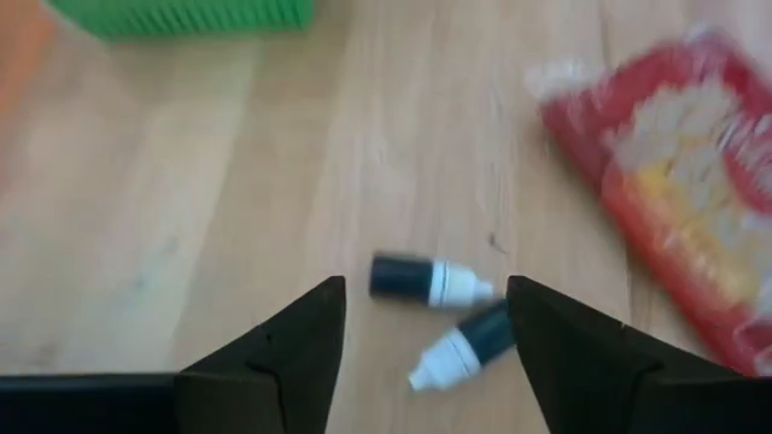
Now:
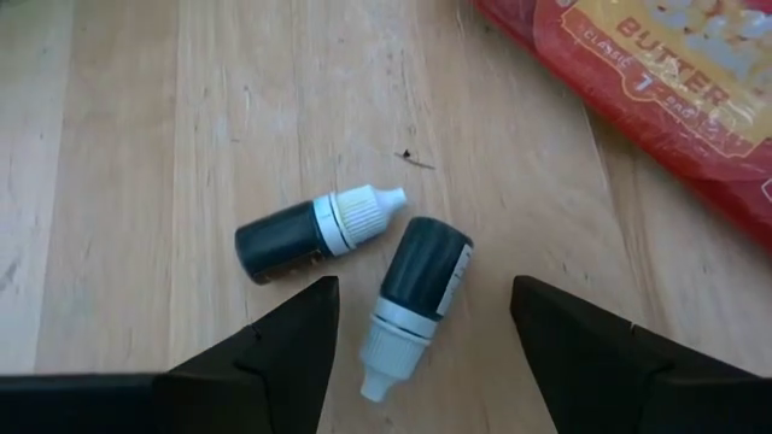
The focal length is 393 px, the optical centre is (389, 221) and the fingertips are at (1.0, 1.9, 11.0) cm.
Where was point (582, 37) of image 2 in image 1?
[634, 197]
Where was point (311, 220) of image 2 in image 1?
[427, 275]
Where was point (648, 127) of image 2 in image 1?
[668, 269]
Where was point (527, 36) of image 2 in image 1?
[597, 182]
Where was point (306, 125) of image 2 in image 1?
[422, 195]
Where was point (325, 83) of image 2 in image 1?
[440, 167]
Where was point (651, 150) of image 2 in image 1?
[667, 284]
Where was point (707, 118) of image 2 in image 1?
[707, 275]
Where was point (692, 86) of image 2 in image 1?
[701, 250]
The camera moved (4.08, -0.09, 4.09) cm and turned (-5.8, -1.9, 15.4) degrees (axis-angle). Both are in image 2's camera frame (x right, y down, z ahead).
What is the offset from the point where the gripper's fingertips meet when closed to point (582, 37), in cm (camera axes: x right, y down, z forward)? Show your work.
In image 1: (634, 197)
Lens distortion: small
Without the rotation = (634, 197) rotated by (5.8, 1.9, -15.4) degrees = (636, 87)
Disparity in x = 636 - 582 = 54 px
Pixels from centre = 636 - 389 = 247 px
Depth = (focal length · move right - pixels from centre · move ahead) / disparity = (393 · 4.08 - 247 · 4.09) / 54 = (1603.44 - 1010.23) / 54 = 593.21 / 54 = 11.0 cm
Right of the camera = (x - centre x) · depth / focal length = (582 - 389) · 11.0 / 393 = 5.4 cm
Down from the camera = (y - centre y) · depth / focal length = (37 - 221) · 11.0 / 393 = -5.2 cm
From the fingertips = (right, down, depth) - fingertips = (5.4, -5.2, 11.0) - (1.0, 1.9, 11.0) = (4.4, -7.1, 0.0) cm
Between the fingers? no
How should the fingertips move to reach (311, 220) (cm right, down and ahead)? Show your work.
In image 1: (427, 275)
Lens distortion: small
Without the rotation = (427, 275) rotated by (5.8, 1.9, -15.4) degrees = (447, 222)
Disparity in x = 447 - 311 = 136 px
Pixels from centre = 447 - 389 = 58 px
Depth = (focal length · move right - pixels from centre · move ahead) / disparity = (393 · 4.08 - 58 · 4.09) / 136 = (1603.44 - 237.22) / 136 = 1366.22 / 136 = 10.0 cm
Right of the camera = (x - centre x) · depth / focal length = (311 - 389) · 10.0 / 393 = -2.0 cm
Down from the camera = (y - centre y) · depth / focal length = (220 - 221) · 10.0 / 393 = 0.0 cm
From the fingertips = (right, down, depth) - fingertips = (-2.0, 0.0, 10.0) - (1.0, 1.9, 11.0) = (-3.0, -1.9, -1.0) cm
Between the fingers? no
